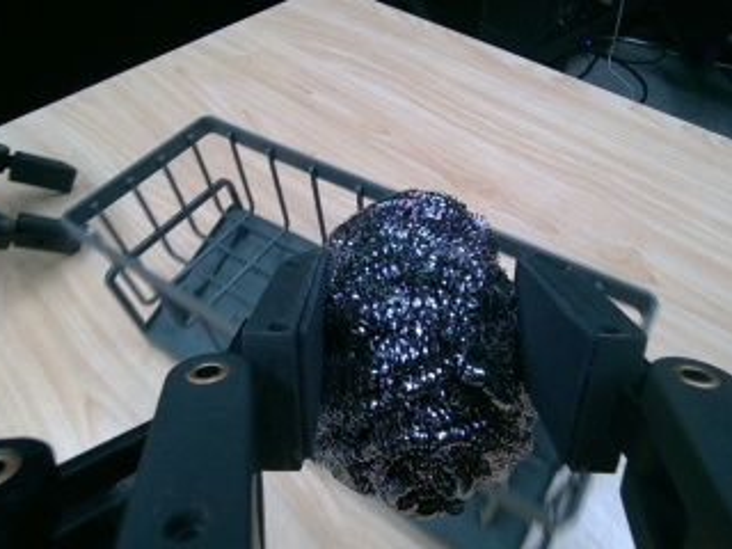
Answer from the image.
Input: Work out which of the spot at column 149, row 241 and the spot at column 261, row 30 is closer to the camera.
Output: the spot at column 149, row 241
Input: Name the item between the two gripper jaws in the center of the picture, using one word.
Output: Scrubber
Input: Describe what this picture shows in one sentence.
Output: A black gripper holds a shiny, dark metal scouring pad over a dark gray wire basket on a light wooden table.
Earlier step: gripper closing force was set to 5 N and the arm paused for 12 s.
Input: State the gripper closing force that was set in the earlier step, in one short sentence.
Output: The gripper closing force was set to 5 N.
Input: For this image, determine the depth of the shiny metal scrubber near column 417, row 344. (Unit: millimetres) Roughly is fine.
Output: about 89 mm
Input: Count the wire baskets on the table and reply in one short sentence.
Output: There is one wire basket.
